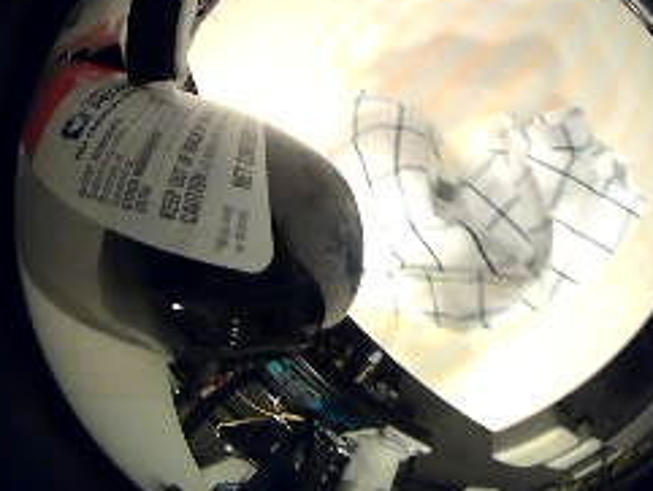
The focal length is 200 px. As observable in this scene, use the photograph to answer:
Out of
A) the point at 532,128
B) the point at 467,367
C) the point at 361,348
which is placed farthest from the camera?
the point at 361,348

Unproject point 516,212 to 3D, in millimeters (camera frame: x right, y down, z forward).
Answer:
(185, -24, 144)

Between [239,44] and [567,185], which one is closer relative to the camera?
[567,185]

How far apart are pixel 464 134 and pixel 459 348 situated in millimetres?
338

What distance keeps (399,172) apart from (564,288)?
268 millimetres

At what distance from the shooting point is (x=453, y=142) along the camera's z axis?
0.698 ft

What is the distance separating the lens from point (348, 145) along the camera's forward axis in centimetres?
23.8

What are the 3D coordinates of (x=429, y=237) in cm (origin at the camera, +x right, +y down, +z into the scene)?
(9.4, -0.5, 17.4)

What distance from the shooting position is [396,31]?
8.15 inches

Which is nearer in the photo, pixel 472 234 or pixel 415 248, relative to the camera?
pixel 472 234

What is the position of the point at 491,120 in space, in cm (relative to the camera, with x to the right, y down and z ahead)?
(21.1, -16.0, 17.7)

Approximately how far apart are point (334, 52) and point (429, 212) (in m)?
0.352

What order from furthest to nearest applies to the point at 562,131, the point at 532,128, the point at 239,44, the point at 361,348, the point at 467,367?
the point at 361,348 → the point at 239,44 → the point at 467,367 → the point at 532,128 → the point at 562,131

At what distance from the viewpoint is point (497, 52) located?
135 mm

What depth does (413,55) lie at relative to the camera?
207 mm

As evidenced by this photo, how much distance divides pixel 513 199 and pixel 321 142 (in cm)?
30.1

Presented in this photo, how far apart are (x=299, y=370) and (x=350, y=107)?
46.2cm

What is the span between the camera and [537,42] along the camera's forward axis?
0.087 metres

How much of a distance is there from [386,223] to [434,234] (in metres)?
0.068

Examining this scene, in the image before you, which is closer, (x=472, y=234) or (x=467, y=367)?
(x=472, y=234)

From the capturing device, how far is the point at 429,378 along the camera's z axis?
0.322 metres

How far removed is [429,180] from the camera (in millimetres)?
161

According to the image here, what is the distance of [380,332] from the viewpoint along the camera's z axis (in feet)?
1.142
